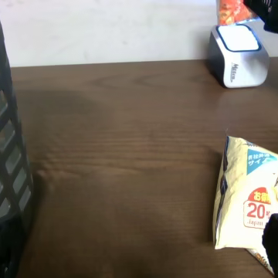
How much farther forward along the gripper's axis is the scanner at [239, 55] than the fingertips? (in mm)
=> About 390 mm along the axis.
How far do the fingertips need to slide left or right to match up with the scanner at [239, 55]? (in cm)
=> 17 cm to the right, roughly.
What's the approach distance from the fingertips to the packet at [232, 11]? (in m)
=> 0.38 m or so.
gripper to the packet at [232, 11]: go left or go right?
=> Hmm, right.
